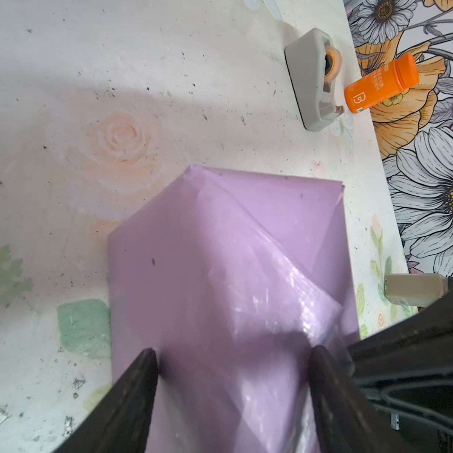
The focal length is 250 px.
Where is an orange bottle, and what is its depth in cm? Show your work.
Location: (383, 83)
Edges: (375, 70), (389, 97)
Apparent size = √((389 − 375)² + (97 − 70)²) = 30 px
Actual size ≈ 5.0 cm
Distance = focal length × actual size / apparent size = 250 × 5.0 / 30 = 41.7 cm
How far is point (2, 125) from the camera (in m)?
0.149
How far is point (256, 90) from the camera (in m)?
0.314
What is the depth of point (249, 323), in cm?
7.7
